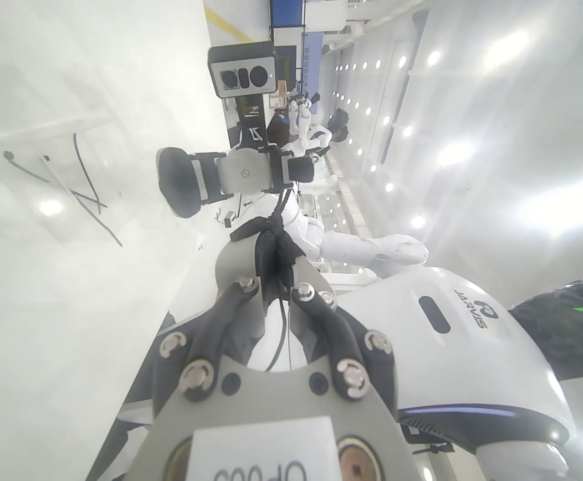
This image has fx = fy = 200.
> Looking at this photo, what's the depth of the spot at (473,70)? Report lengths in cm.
335.1 centimeters.
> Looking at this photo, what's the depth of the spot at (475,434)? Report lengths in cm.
29.8 centimeters.
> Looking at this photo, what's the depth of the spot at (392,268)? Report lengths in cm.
52.6 centimeters.
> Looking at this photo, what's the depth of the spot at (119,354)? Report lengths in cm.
26.7 centimeters.
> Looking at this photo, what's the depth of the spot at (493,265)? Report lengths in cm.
330.9 centimeters.
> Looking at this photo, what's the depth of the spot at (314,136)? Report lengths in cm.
224.4 centimeters.
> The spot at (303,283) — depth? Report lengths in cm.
9.6 centimeters.
